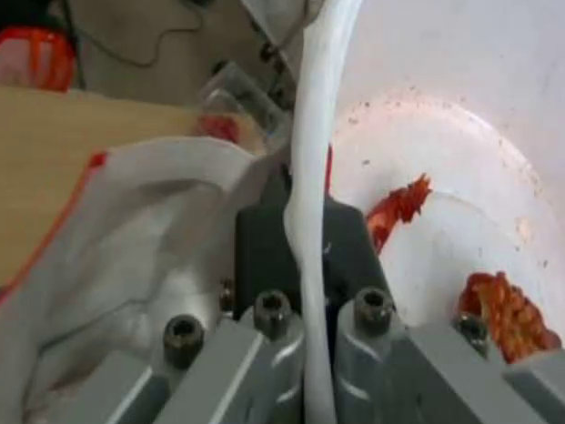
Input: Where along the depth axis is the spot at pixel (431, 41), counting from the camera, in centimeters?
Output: 21
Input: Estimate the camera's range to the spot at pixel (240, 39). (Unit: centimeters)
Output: 292
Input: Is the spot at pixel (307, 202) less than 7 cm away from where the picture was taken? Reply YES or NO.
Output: NO
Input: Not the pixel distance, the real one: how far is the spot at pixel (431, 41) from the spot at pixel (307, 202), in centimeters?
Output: 12
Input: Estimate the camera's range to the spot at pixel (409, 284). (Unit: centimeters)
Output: 21
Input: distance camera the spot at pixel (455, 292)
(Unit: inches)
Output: 8
